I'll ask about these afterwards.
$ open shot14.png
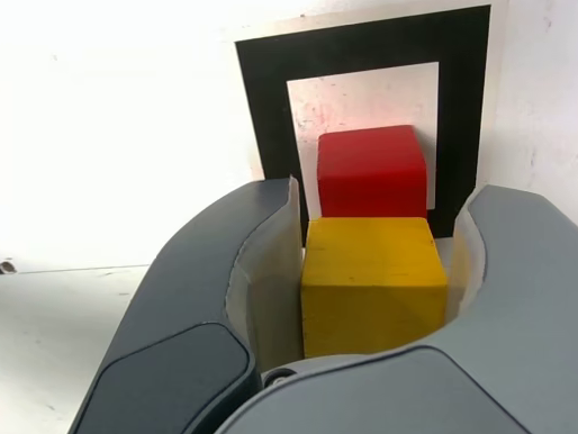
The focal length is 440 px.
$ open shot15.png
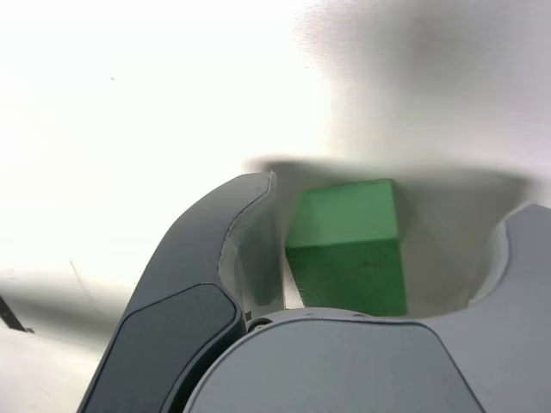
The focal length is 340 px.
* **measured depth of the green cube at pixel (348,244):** 114 millimetres.
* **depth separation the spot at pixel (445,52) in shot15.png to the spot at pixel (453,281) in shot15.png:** 55 millimetres.
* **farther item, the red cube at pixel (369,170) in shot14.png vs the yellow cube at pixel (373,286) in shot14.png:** The red cube.
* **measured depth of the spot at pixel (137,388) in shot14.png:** 66 millimetres.
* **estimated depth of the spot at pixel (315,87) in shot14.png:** 182 millimetres.
